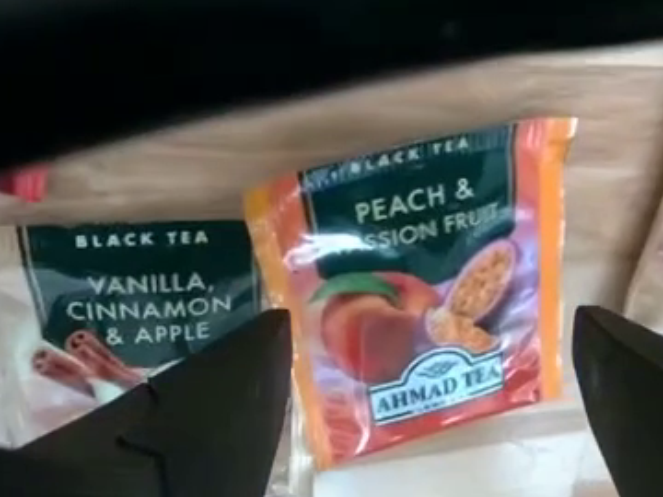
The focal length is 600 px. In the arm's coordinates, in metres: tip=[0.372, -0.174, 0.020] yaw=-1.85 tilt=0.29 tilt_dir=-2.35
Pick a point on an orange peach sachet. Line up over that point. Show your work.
Orange peach sachet: at (424, 312)
Spot straight below the gripper: (405, 276)
Gap right in the picture ≈ 0.005 m
Gap up in the picture ≈ -0.010 m
Picture right, in the arm's axes = (cos(yaw), sin(yaw)) = (cos(-1.85), sin(-1.85)) = (-0.276, -0.961)
Picture up, in the arm's axes = (-sin(yaw), cos(yaw)) = (0.961, -0.276)
Move = gap right × picture right + gap up × picture up = 0.005 × (-0.276, -0.961) + (-0.010) × (0.961, -0.276) = (-0.011, -0.002) m
Target = tip + move = (0.372, -0.174) + (-0.011, -0.002) = (0.361, -0.176) m
Length of the move = √((-0.011)² + (-0.002)²) = 0.011 m
Already lined up (within 0.02 m)? 0.011 < 0.02, so yes
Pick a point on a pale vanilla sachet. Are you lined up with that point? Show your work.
Pale vanilla sachet: at (122, 321)
Spot straight below the gripper: (405, 276)
Gap right in the picture ≈ -0.058 m
Gap up in the picture ≈ -0.004 m
Picture right, in the arm's axes = (cos(yaw), sin(yaw)) = (cos(-1.85), sin(-1.85)) = (-0.276, -0.961)
Picture up, in the arm's axes = (-sin(yaw), cos(yaw)) = (0.961, -0.276)
Move = gap right × picture right + gap up × picture up = -0.058 × (-0.276, -0.961) + (-0.004) × (0.961, -0.276) = (0.012, 0.057) m
Target = tip + move = (0.372, -0.174) + (0.012, 0.057) = (0.384, -0.117) m
Length of the move = √(0.012² + 0.057²) = 0.058 m
Lined up (within 0.02 m)? 0.058 ≥ 0.02, so no
